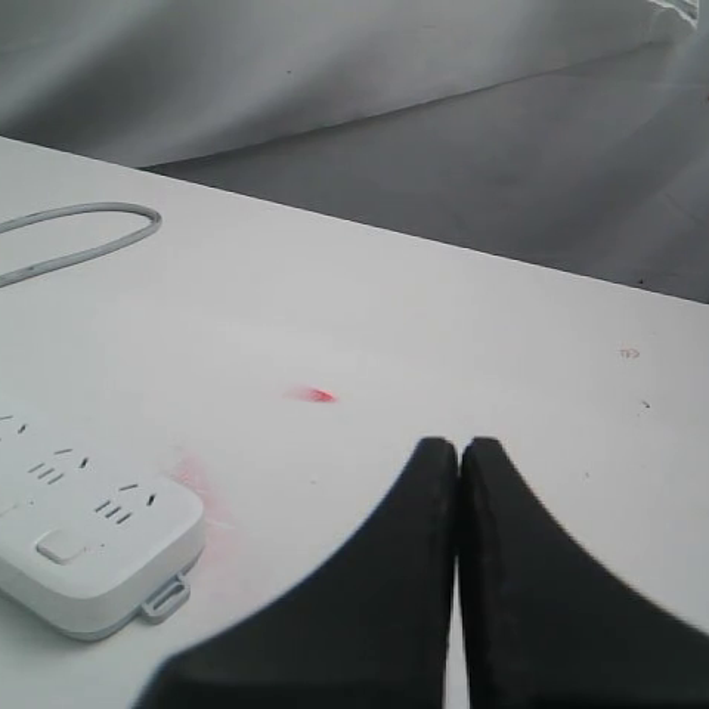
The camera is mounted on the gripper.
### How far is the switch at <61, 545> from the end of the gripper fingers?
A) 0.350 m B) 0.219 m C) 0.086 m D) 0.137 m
B)

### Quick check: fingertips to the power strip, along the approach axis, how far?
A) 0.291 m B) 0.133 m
B)

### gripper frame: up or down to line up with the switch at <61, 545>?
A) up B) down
B)

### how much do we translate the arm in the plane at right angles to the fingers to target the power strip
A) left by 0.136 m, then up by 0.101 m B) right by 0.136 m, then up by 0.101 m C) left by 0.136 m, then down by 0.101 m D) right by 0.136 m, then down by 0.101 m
C)

